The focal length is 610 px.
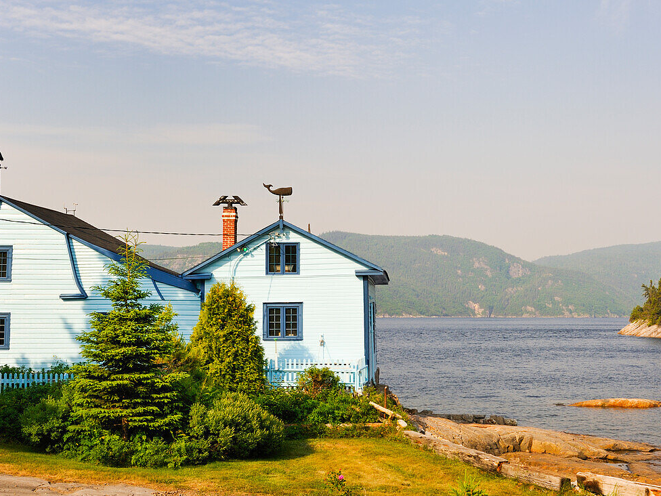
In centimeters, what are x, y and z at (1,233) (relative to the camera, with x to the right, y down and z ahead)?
(-1373, -60, 2569)

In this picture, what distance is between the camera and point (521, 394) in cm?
5098

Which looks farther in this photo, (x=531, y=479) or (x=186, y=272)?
(x=186, y=272)

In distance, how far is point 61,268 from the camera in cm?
2578

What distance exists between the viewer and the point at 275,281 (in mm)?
25940

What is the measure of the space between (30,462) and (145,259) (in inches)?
421

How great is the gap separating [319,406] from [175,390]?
5398mm

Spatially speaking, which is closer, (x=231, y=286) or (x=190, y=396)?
(x=190, y=396)

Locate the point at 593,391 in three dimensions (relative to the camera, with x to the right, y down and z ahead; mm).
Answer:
(22798, 12477, 52293)

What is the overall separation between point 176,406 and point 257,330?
848 centimetres

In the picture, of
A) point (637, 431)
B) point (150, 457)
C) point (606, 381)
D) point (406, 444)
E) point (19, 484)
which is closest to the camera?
point (19, 484)

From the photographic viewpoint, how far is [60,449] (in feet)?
53.7

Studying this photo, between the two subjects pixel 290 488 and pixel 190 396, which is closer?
pixel 290 488

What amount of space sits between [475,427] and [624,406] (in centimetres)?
2020

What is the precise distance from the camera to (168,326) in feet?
56.4

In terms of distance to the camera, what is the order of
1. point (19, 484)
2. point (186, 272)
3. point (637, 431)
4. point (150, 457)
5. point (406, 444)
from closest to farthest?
point (19, 484)
point (150, 457)
point (406, 444)
point (186, 272)
point (637, 431)

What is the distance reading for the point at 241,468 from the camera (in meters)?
15.4

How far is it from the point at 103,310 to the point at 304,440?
11.3 metres

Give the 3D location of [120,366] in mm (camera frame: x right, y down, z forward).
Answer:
(-5733, 3226, 16705)

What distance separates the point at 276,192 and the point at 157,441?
41.5ft

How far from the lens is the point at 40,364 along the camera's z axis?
25136 mm

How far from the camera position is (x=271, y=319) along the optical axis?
84.8ft

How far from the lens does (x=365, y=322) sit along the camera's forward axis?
2523cm
